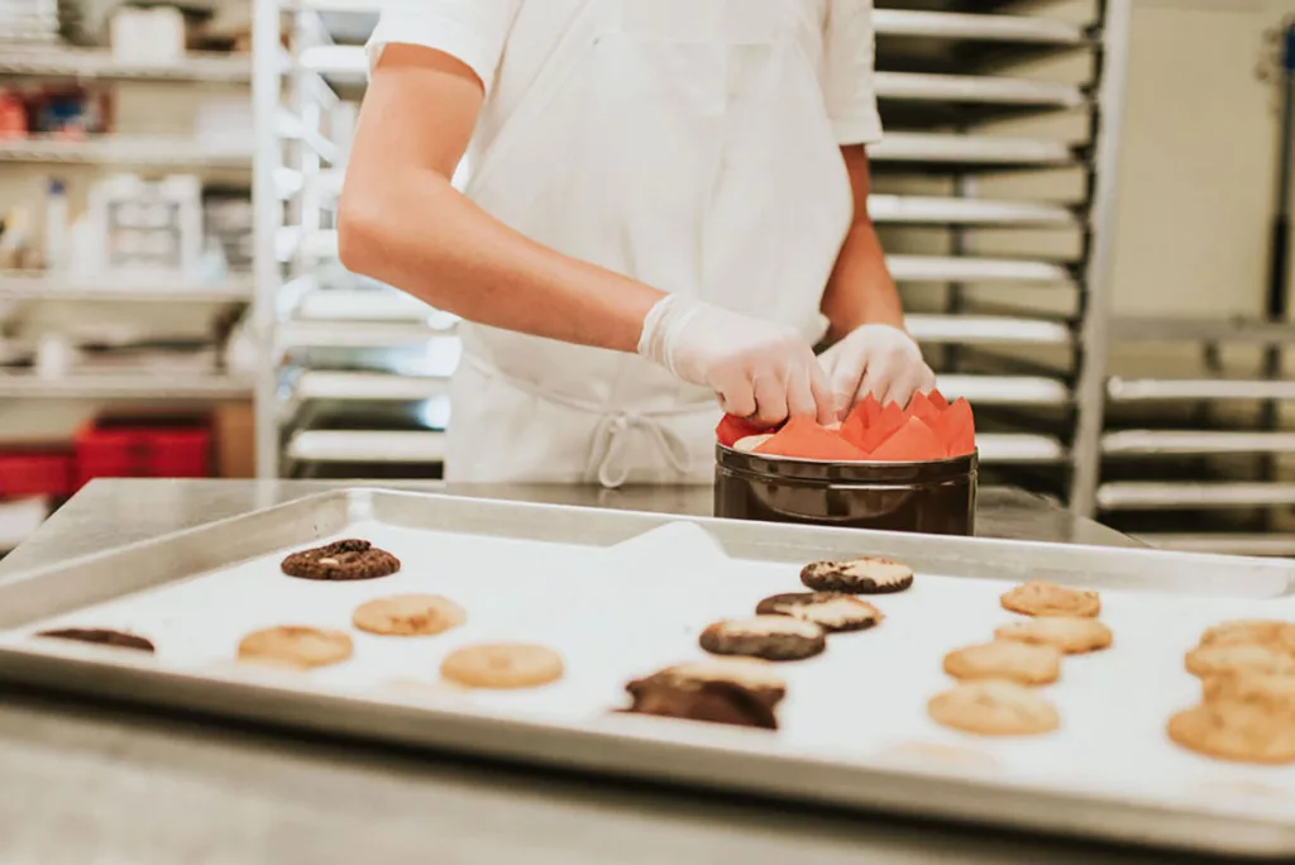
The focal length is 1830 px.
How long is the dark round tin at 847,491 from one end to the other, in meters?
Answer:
It's about 0.183 m long.
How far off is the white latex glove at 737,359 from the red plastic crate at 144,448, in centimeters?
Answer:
The distance is about 209.0 cm.
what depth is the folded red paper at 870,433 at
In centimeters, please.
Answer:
Maybe 132.8 cm.
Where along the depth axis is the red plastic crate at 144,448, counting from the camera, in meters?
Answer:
It's 3.293 m away.
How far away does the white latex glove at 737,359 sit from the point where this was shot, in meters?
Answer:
The depth is 1.447 m.
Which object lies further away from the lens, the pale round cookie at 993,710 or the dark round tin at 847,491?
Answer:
The dark round tin, it's more distant.
